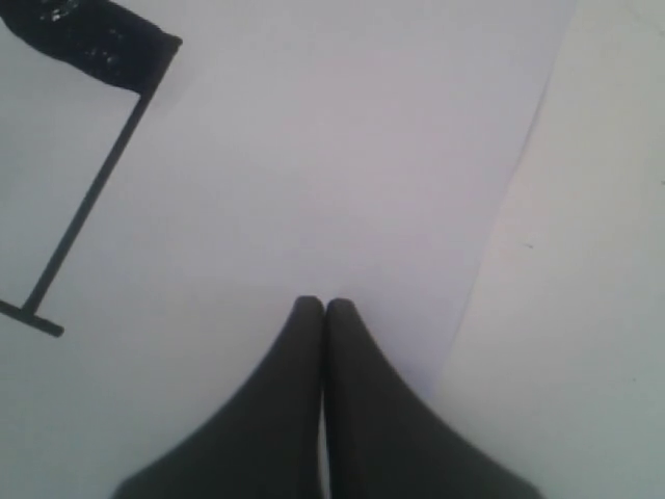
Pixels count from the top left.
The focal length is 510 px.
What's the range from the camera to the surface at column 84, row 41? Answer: about 5.8in
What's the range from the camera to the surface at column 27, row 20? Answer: about 5.8in
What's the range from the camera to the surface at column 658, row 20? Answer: about 6.2in
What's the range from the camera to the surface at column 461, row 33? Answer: about 6.1in
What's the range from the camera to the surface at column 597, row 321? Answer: about 5.3in
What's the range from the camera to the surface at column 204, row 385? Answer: about 5.0in
